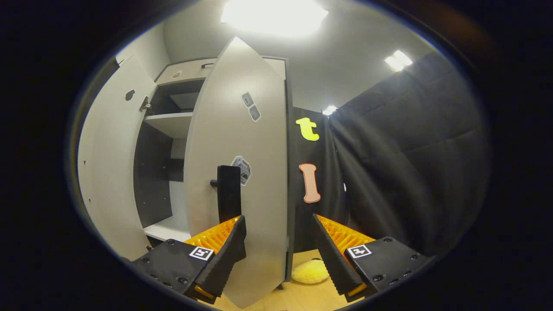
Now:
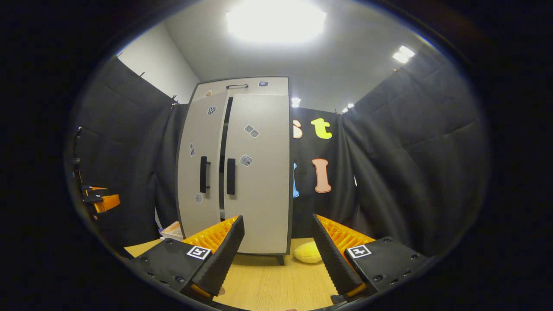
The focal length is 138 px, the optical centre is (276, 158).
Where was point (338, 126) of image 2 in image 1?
[325, 128]
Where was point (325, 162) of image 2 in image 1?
[313, 168]
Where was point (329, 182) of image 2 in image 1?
[318, 190]
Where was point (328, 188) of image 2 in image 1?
[317, 197]
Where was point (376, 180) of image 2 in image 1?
[371, 187]
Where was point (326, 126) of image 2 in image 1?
[313, 126]
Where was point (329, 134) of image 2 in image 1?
[316, 136]
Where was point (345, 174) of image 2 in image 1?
[334, 181]
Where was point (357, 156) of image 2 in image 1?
[347, 160]
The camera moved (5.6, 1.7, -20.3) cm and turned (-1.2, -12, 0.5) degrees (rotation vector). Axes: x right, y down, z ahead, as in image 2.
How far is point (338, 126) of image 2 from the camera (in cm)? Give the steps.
Same point in image 1: (325, 128)
Lens distortion: too large to triangulate
Depth ≈ 129.0 cm
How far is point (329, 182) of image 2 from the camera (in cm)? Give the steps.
Same point in image 1: (318, 190)
Lens distortion: too large to triangulate
Depth ≈ 107.1 cm
